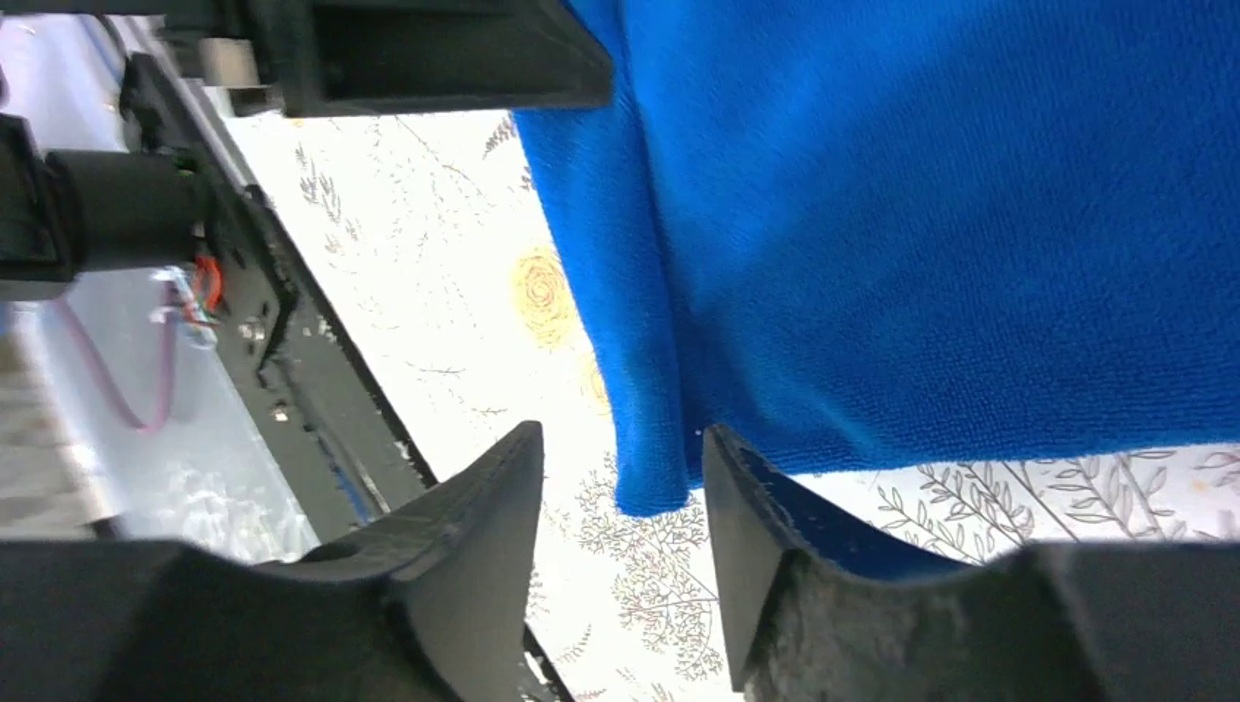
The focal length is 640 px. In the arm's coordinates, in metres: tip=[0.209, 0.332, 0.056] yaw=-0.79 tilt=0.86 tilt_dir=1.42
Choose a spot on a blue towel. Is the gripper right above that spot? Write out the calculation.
Blue towel: at (907, 220)
Spot straight below the gripper: (702, 394)
Offset right in the picture ~ 0.051 m
Offset up in the picture ~ 0.050 m
Picture right, in the arm's axes = (cos(yaw), sin(yaw)) = (cos(-0.79), sin(-0.79)) = (0.704, -0.710)
Picture up, in the arm's axes = (-sin(yaw), cos(yaw)) = (0.710, 0.704)
Move = offset right * picture right + offset up * picture up = 0.051 * (0.704, -0.710) + 0.050 * (0.710, 0.704) = (0.071, -0.001) m
New position = tip + move = (0.209, 0.332) + (0.071, -0.001) = (0.280, 0.331) m
Length of the move = sqrt(0.071**2 + (-0.001)**2) = 0.071 m
Lined up (within 0.02 m)? 0.071 >= 0.02, so no
